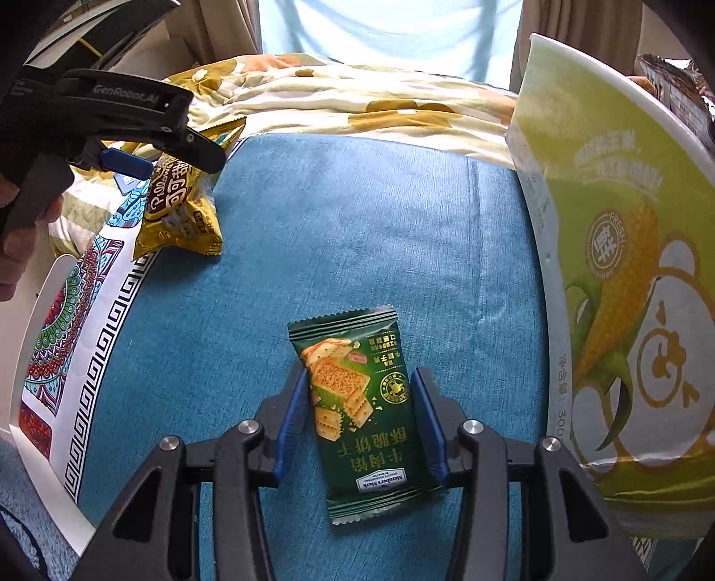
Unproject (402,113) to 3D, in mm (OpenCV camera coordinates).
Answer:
(107, -466, 547)

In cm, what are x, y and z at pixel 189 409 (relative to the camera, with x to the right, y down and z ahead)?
(-9.0, 5.6, 11.9)

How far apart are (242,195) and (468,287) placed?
6.98 inches

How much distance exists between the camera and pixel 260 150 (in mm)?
222

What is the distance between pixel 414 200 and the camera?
0.587ft

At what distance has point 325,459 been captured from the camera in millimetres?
101

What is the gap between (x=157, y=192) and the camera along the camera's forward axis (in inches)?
5.66

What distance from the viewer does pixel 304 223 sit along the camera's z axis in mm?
173

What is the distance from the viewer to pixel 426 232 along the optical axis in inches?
6.52

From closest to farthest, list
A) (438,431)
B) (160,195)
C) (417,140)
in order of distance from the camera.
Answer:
(438,431) → (160,195) → (417,140)

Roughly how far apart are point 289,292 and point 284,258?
0.025 m

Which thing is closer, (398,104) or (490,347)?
(490,347)

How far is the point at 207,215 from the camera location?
152mm

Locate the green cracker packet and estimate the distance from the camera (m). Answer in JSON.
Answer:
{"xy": [364, 416], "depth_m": 0.106}

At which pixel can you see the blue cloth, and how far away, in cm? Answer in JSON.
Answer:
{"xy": [357, 215], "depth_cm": 17.4}

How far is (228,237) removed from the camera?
172mm

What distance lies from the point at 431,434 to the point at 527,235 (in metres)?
0.155

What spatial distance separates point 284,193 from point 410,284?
11.7 centimetres
